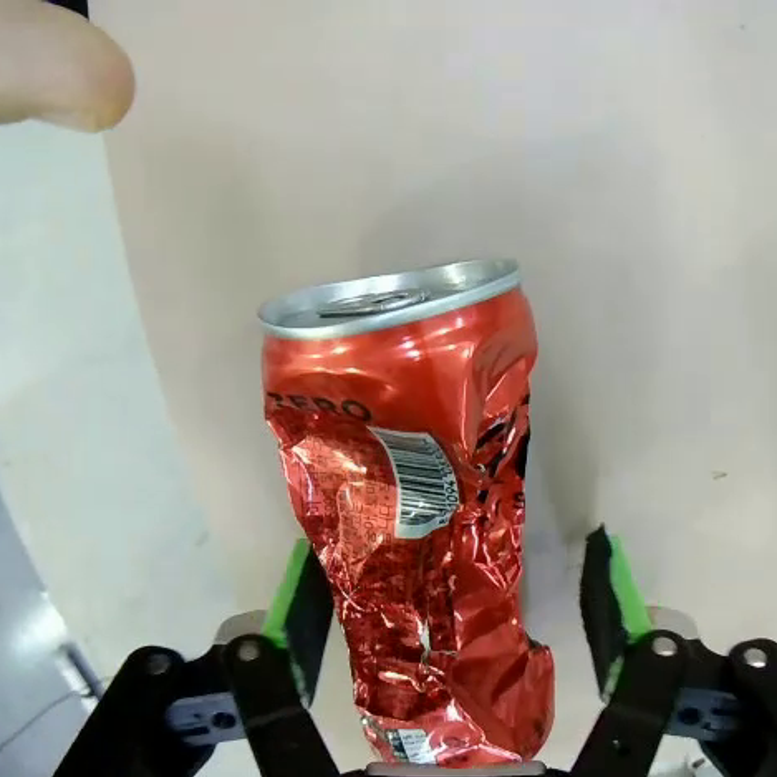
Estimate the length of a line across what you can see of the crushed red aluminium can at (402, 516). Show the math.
True size ≈ 4.7 cm
Edges: (301, 522), (524, 511)
Apparent size = √((524 - 301)² + (522 - 511)²) = 223 px
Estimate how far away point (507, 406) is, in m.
0.113
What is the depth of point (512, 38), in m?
0.116
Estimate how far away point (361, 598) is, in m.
0.121
